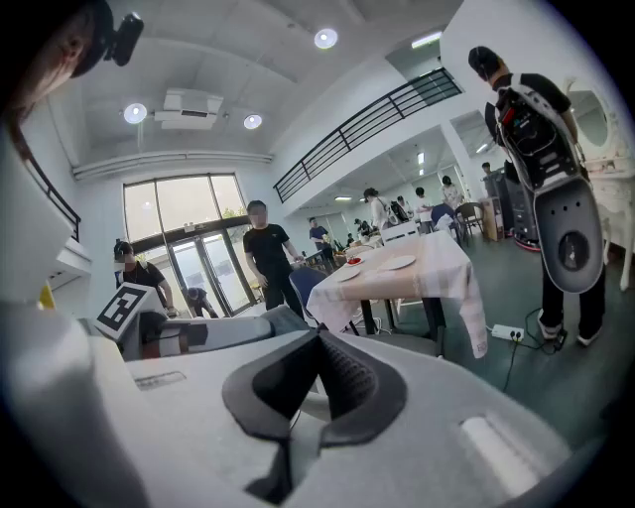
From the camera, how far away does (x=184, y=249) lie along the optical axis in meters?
2.982

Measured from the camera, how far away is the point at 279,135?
4131 millimetres

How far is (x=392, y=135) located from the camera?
256.2 centimetres

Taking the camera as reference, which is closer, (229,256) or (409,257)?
(409,257)

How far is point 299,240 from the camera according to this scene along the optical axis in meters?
5.093

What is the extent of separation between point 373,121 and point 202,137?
454.9cm

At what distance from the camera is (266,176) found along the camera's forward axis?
4770mm

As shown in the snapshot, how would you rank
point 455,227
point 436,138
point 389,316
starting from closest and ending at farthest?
point 389,316 < point 455,227 < point 436,138

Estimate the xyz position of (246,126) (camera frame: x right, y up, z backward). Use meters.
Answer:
(-1.995, 3.541, -3.164)

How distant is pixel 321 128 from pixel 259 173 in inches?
99.39

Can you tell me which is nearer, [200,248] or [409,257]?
[409,257]

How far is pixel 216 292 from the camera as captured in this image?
333.0 cm

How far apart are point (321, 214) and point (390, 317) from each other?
5.164m

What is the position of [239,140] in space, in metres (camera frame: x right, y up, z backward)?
(-2.522, 3.640, -3.778)

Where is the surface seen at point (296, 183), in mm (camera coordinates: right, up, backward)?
(-714, 2265, -4472)

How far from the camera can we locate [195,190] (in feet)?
10.906

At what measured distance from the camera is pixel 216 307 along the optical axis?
3.232m

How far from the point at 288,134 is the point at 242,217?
3055mm

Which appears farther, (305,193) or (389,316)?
(305,193)

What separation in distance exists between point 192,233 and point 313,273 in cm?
364.8

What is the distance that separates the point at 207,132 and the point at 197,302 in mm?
4512

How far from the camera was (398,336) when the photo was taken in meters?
0.581

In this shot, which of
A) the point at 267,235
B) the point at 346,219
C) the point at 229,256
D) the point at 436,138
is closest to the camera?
the point at 267,235
